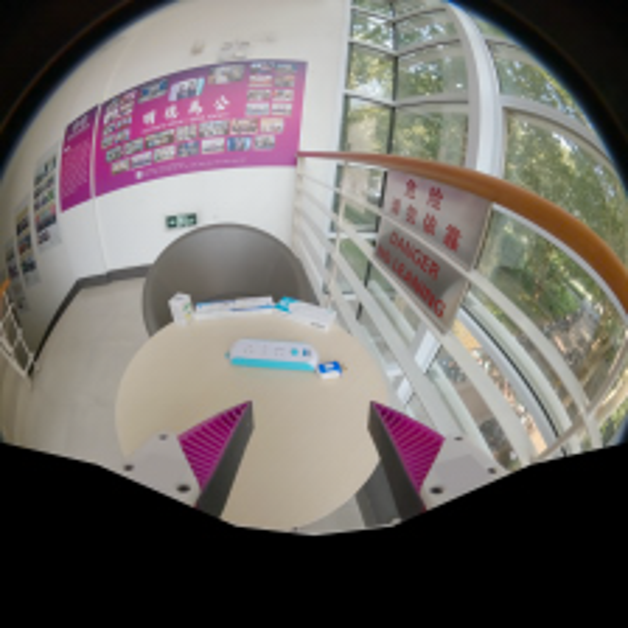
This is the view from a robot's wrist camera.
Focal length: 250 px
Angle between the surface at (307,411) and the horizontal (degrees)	0 deg
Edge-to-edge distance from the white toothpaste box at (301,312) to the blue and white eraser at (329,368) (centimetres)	12.6 cm
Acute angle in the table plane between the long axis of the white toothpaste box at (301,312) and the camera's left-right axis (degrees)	21 deg
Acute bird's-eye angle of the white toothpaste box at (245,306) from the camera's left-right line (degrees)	14 deg
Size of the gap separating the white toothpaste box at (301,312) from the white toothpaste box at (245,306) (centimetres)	1.0 cm
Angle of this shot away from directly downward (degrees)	53 deg
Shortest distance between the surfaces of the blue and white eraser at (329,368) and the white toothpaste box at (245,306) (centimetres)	22.4 cm
